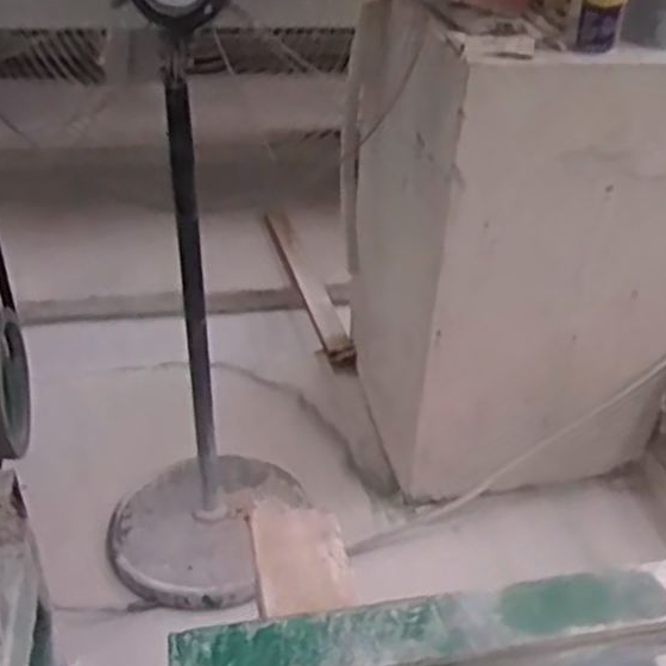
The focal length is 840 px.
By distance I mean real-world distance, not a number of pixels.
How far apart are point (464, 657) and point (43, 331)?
1.861m

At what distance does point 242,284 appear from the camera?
7.985 feet

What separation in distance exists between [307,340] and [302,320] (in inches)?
4.42

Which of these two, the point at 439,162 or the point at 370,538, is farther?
the point at 370,538

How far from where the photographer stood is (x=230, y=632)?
0.659 meters

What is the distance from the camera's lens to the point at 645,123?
4.455 feet

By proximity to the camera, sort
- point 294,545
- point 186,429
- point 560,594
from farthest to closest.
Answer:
point 186,429, point 294,545, point 560,594

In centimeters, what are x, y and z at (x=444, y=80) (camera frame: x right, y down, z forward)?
(18.1, -40.9, 137.2)

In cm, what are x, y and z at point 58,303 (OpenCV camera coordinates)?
(-74.0, -7.7, 230.2)

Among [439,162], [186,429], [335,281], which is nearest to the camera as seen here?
[439,162]

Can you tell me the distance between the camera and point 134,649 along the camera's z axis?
1486 millimetres

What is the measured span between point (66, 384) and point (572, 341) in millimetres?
1186

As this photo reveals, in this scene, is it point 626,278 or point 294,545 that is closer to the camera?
point 294,545

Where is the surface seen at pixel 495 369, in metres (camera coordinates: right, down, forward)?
(0.308, 0.069, 1.575)

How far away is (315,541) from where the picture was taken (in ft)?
2.740

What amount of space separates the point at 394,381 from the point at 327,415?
0.719 feet

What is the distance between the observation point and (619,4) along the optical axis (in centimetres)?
127.1

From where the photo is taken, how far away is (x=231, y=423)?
2021mm

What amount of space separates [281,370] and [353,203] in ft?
1.793

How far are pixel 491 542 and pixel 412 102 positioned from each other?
0.901 metres

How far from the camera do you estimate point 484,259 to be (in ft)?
4.747

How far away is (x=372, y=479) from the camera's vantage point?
1833 millimetres

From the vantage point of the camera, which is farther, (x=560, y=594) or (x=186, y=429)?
(x=186, y=429)
